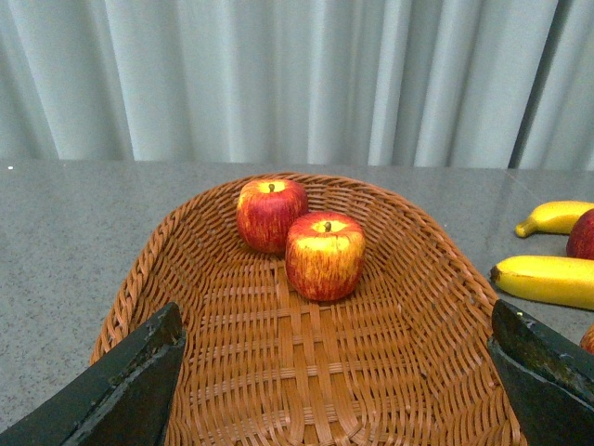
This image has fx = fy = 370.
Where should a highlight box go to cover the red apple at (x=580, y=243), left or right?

right

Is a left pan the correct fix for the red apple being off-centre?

no

